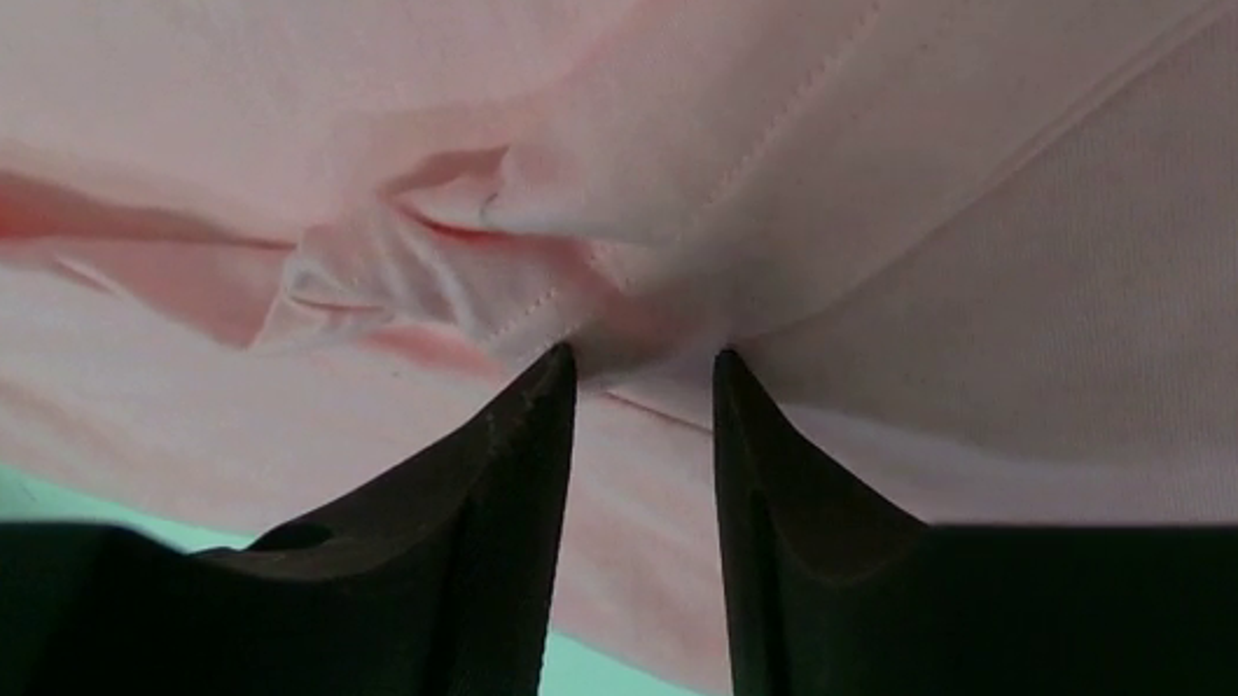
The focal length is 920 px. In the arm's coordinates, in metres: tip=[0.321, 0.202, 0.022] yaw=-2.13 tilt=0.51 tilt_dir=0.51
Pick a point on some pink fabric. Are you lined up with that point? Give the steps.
Pink fabric: pixel (928, 50)
Going straight down, the gripper lands at: (649, 359)
Error right in the picture ≈ 0.036 m
Error up in the picture ≈ 0.060 m
Picture right, in the arm's axes = (cos(yaw), sin(yaw)) = (cos(-2.13), sin(-2.13)) = (-0.531, -0.848)
Picture up, in the arm's axes = (-sin(yaw), cos(yaw)) = (0.848, -0.531)
Move = error right × picture right + error up × picture up = 0.036 × (-0.531, -0.848) + 0.060 × (0.848, -0.531) = (0.032, -0.062) m
Target = tip + move = (0.321, 0.202) + (0.032, -0.062) = (0.353, 0.140) m
Length of the move = √(0.032² + (-0.062)²) = 0.070 m
Lined up (within 0.02 m)? 0.070 ≥ 0.02, so no
